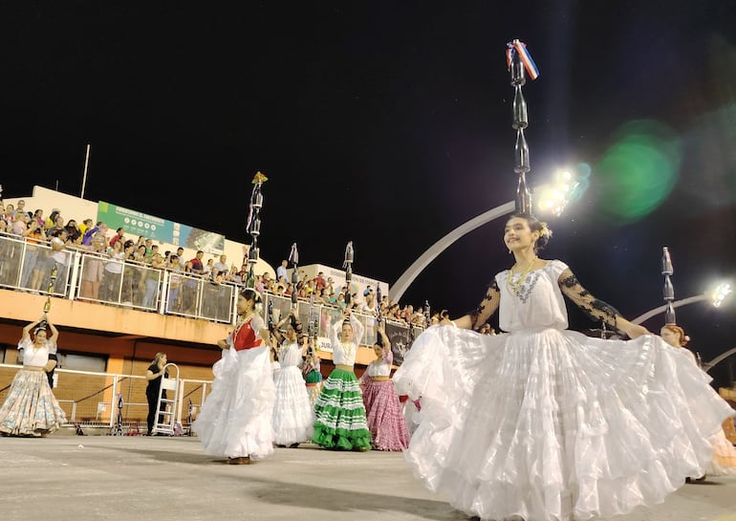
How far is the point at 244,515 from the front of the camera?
359 cm

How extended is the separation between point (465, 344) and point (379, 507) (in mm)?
1341

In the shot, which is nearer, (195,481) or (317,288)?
(195,481)

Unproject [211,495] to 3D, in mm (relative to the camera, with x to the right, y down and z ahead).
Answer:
(-1133, 1705, 4328)

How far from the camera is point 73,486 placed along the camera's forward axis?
4496mm

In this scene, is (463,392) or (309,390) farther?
(309,390)

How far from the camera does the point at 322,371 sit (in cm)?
2388

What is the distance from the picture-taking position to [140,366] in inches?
758

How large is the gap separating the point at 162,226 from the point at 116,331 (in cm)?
1537

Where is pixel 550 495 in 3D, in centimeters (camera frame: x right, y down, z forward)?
(109, 141, 358)

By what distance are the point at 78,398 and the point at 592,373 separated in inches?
631

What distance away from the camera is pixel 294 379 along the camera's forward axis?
12.7m

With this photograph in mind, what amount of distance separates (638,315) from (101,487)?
1632 inches

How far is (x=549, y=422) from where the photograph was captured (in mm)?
3844

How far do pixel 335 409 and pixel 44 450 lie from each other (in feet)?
17.4

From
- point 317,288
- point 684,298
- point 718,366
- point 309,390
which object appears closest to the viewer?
point 309,390

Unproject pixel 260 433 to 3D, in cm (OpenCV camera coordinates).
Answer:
(-128, 206, 711)

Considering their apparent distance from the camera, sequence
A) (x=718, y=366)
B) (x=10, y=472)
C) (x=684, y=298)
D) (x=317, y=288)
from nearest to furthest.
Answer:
(x=10, y=472) < (x=317, y=288) < (x=684, y=298) < (x=718, y=366)

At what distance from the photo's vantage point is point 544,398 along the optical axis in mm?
3957

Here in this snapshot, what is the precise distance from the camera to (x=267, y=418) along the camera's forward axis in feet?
23.9

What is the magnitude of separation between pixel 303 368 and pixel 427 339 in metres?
11.5

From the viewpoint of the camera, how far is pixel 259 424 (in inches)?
280

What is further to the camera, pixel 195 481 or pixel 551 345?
pixel 195 481
